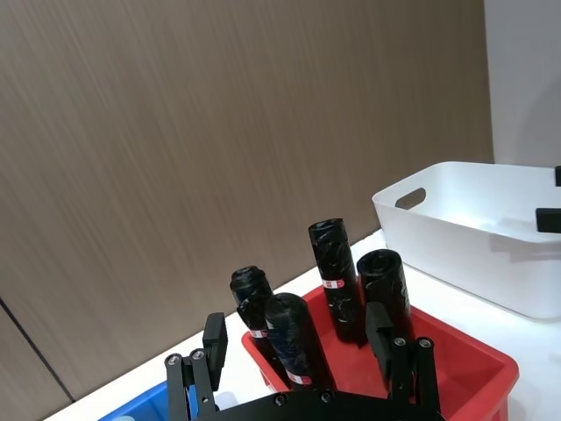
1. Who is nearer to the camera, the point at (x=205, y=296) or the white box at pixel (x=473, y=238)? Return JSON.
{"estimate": "white box at pixel (x=473, y=238)"}
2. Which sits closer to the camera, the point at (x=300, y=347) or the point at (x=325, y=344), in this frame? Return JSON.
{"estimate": "point at (x=300, y=347)"}
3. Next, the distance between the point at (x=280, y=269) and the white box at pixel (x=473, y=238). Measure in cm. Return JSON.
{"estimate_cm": 33.2}
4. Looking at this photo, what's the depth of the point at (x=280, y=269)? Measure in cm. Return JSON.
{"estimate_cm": 63.7}
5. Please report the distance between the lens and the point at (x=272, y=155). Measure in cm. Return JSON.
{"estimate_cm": 58.7}
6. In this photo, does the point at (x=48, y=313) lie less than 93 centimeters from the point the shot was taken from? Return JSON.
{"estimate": true}
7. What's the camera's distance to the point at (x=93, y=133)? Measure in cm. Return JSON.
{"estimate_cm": 46.1}
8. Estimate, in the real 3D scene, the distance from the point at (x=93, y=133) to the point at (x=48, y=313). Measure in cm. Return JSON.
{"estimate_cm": 25.7}
